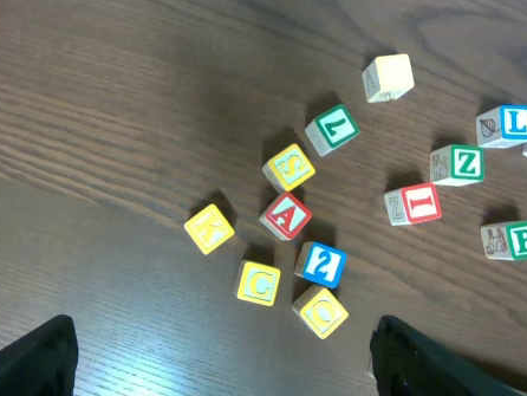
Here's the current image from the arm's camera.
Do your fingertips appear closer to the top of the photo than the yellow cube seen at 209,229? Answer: No.
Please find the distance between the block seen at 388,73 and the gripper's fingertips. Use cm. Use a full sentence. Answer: The Euclidean distance from the gripper fingertips to the block seen at 388,73 is 30.8 cm.
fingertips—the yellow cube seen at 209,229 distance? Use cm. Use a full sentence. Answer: The yellow cube seen at 209,229 lies roughly 21.1 cm from the fingertips.
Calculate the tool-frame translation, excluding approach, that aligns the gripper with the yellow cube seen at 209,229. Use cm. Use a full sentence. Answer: The gripper should go 0.9 cm to the left and 8.2 cm down.
